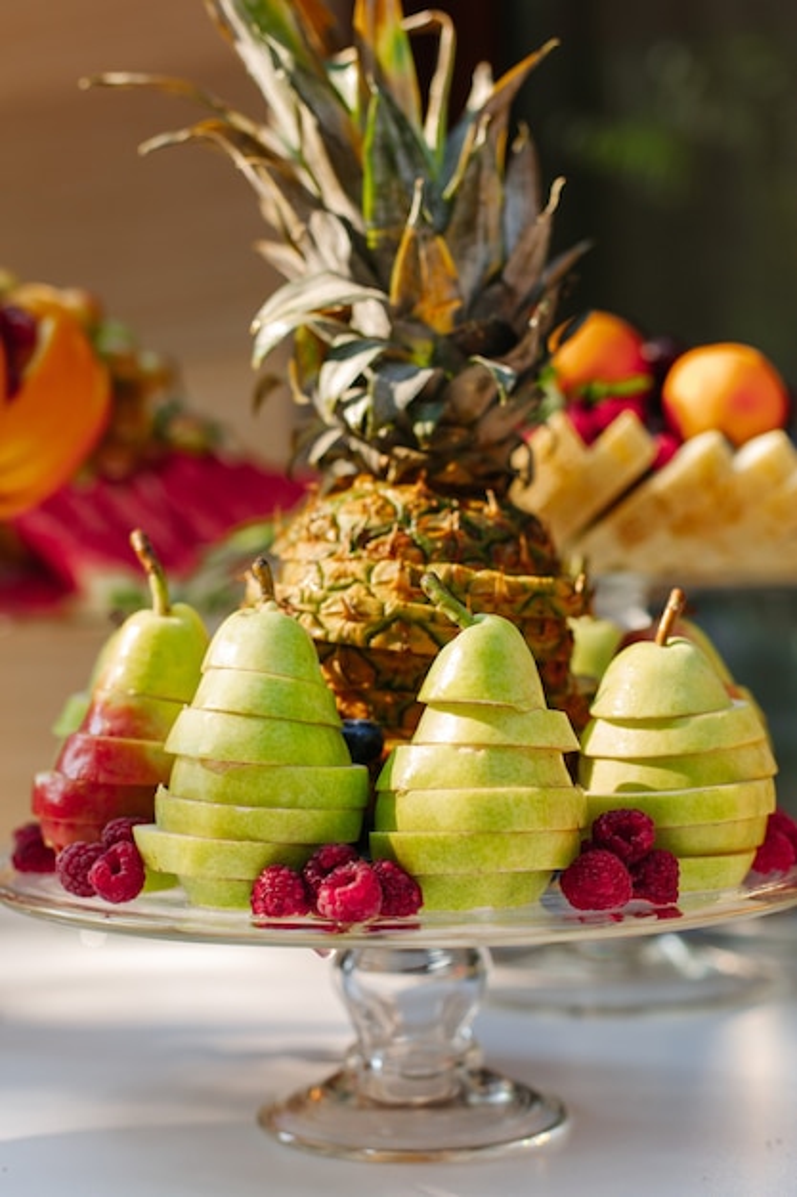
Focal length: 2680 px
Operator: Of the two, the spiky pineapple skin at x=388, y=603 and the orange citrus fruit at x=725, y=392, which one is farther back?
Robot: orange citrus fruit
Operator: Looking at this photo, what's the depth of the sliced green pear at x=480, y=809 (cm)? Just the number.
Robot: 87.0
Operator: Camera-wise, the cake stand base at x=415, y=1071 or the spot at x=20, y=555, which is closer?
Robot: cake stand base at x=415, y=1071
